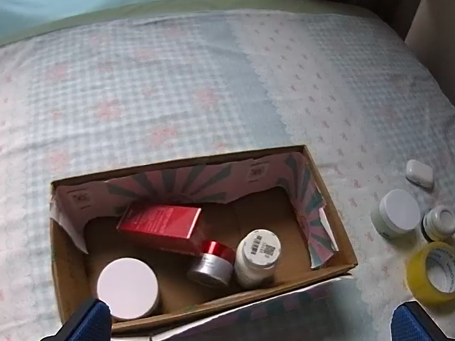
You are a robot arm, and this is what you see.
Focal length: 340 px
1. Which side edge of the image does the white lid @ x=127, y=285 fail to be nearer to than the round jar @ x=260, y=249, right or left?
Right
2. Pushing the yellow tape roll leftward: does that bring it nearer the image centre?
Yes
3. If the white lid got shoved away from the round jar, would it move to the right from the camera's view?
No
